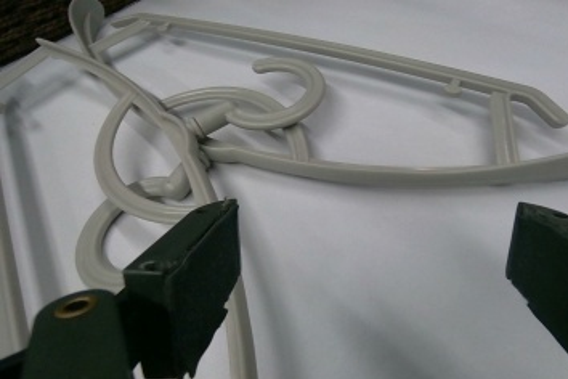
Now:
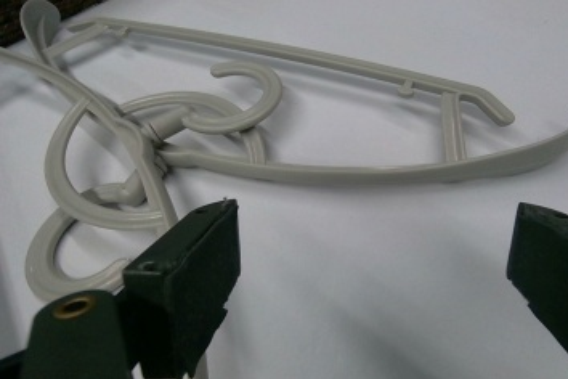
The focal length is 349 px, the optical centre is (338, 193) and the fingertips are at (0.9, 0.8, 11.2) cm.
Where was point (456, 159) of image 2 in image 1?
[507, 162]
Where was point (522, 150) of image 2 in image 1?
out of view
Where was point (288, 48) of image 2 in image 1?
[330, 45]
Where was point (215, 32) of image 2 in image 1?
[255, 28]
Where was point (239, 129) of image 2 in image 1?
[282, 126]
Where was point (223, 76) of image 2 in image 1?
[265, 72]
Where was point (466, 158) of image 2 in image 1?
[518, 161]
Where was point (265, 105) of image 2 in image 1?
[308, 102]
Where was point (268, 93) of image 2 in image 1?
[311, 91]
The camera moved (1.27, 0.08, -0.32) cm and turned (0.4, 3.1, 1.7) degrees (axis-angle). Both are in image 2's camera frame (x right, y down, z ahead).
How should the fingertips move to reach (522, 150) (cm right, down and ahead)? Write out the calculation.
Same point in image 1: out of view, so can't triangulate
Depth by eye ≈ 16.0 cm
Right of the camera = (x − centre x) × depth ÷ focal length = (522 − 338) × 16.0 ÷ 349 = 8.4 cm
Down from the camera = (y − centre y) × depth ÷ focal length = (150 − 193) × 16.0 ÷ 349 = -2.0 cm
From the fingertips = (right, down, depth) − fingertips = (8.4, -2.0, 16.0) − (0.9, 0.8, 11.2) = (7.5, -2.8, 4.8) cm
Between the fingers? no
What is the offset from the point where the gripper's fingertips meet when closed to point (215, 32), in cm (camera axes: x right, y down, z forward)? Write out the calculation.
Same point in image 1: (255, 28)
Lens distortion: small
With the camera's turn undone = (255, 28) rotated by (-0.4, -3.1, -1.7) degrees = (230, 31)
Parallax in x = 230 − 215 = 15 px
Pixels from centre = 230 − 338 = -108 px
Depth = (focal length × move right − pixels from centre × move ahead) ÷ parallax = (349 × 1.27 − (-108) × (-0.32)) ÷ 15 = (443.23 − 34.56) ÷ 15 = 408.67 ÷ 15 = 27.2 cm
Right of the camera = (x − centre x) × depth ÷ focal length = (215 − 338) × 27.2 ÷ 349 = -9.6 cm
Down from the camera = (y − centre y) × depth ÷ focal length = (32 − 193) × 27.2 ÷ 349 = -12.5 cm
From the fingertips = (right, down, depth) − fingertips = (-9.6, -12.5, 27.2) − (0.9, 0.8, 11.2) = (-10.5, -13.3, 16.0) cm
Between the fingers? no
